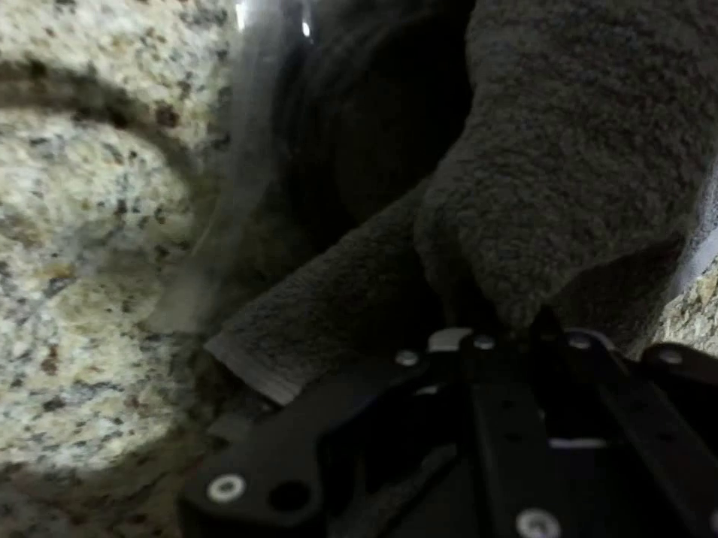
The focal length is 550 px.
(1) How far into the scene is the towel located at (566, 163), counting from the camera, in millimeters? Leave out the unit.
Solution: 139
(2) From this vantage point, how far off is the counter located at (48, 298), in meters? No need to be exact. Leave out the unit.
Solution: 0.20
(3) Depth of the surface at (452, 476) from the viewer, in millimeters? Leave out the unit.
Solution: 89
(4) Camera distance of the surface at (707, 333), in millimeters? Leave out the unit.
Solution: 381
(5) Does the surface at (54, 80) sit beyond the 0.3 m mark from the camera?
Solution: Nope.
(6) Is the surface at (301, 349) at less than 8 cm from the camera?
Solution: Nope.
